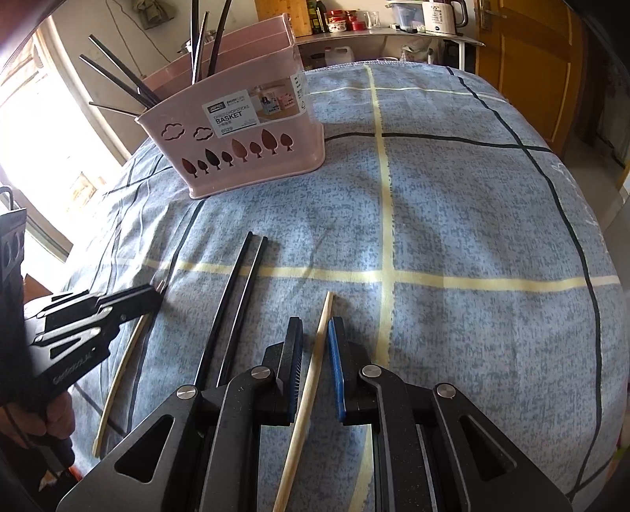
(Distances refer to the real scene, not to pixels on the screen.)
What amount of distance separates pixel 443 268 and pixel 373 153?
0.120 metres

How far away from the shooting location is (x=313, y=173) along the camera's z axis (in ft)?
0.635

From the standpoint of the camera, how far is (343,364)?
8.4 centimetres

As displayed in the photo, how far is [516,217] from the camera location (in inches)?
5.02

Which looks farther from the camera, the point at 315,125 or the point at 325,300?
the point at 315,125

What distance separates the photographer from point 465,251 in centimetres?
12.7

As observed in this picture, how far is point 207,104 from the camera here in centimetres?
14.3

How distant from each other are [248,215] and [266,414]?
15.5 centimetres

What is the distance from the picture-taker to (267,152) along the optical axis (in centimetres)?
19.1

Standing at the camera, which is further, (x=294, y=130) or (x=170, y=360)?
(x=294, y=130)

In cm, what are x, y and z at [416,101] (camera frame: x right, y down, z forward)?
(13.1, -20.6, 23.5)

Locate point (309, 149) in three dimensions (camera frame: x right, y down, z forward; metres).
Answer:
(-0.003, -0.098, 0.192)

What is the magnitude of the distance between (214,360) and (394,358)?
4.12 inches

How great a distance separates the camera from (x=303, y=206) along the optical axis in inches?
7.01

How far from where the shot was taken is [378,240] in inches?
5.73

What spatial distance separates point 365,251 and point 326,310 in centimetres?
4.4

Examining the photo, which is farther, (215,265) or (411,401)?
(215,265)

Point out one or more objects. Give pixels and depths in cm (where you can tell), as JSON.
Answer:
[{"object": "pink utensil basket", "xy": [244, 134], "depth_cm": 17.2}, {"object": "cloth-covered table", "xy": [453, 197], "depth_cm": 14.8}, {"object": "kettle", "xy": [441, 15]}]
